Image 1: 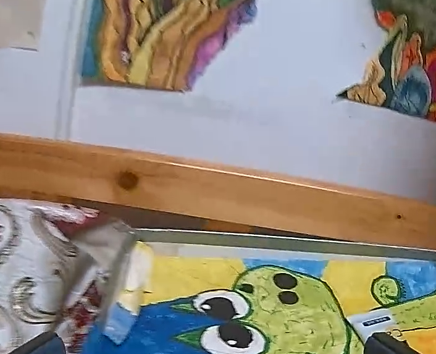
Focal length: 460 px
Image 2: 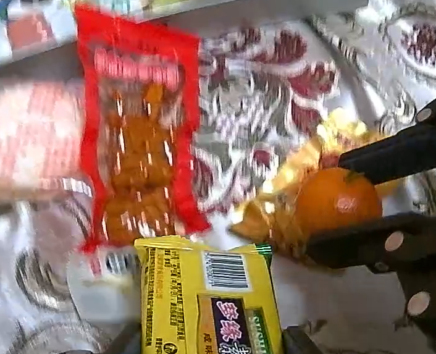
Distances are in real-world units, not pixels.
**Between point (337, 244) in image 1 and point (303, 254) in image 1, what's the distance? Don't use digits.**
four centimetres

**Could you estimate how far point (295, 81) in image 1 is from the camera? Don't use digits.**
fifty-one centimetres

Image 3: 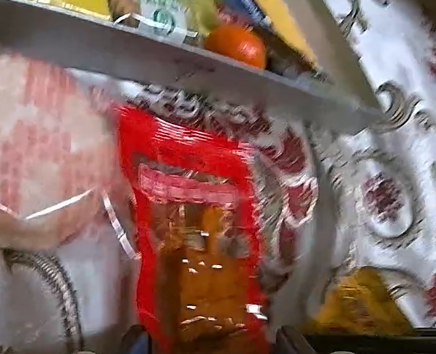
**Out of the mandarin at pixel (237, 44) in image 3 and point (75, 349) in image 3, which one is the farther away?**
the mandarin at pixel (237, 44) in image 3

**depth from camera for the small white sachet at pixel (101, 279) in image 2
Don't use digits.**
twenty centimetres

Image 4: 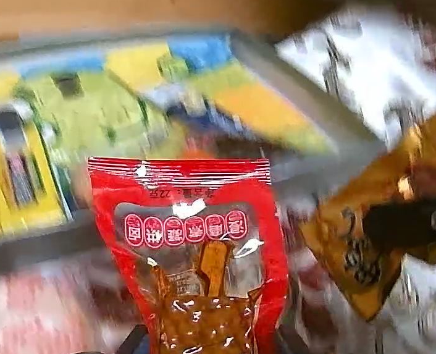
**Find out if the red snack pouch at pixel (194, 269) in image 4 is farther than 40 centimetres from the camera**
no

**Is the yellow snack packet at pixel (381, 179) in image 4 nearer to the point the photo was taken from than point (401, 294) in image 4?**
yes

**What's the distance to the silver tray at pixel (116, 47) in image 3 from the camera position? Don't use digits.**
nineteen centimetres

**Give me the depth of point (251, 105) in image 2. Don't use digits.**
twenty-seven centimetres

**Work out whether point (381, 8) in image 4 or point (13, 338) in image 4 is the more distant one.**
point (381, 8) in image 4

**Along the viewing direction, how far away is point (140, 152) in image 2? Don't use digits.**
twenty-three centimetres

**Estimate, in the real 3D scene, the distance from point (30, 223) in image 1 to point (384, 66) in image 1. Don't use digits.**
forty-one centimetres

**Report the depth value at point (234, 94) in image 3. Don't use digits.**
twenty-six centimetres

